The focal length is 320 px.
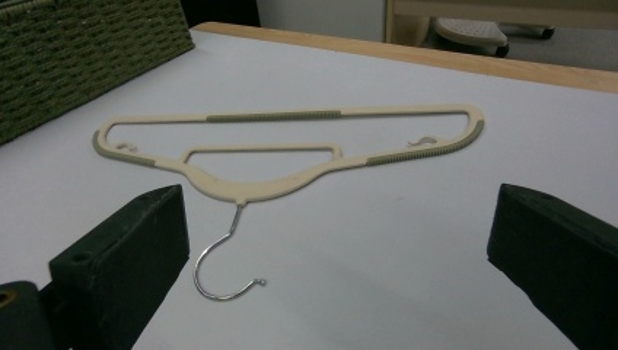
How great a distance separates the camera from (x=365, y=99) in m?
0.350

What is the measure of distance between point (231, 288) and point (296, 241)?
5.3 centimetres

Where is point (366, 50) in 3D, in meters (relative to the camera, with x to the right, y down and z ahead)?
(0.090, -0.194, 0.493)

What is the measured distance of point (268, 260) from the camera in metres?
0.217

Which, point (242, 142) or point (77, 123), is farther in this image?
point (77, 123)

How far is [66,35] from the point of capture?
0.382 metres

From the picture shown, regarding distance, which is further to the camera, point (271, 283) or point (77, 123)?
point (77, 123)

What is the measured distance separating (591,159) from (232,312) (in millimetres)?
289

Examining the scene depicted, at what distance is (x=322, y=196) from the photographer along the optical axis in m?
0.254

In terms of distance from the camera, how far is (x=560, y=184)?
232 millimetres

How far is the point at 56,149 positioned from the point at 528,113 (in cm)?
49.2

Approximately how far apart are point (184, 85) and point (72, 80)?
0.135 m

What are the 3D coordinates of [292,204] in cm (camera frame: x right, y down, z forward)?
(-1.3, 2.4, 25.1)

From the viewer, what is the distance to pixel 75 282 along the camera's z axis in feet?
0.184

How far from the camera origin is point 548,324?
167mm

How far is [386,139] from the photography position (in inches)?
11.61

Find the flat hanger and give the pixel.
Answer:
(292,155)

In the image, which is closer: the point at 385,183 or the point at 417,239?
the point at 417,239
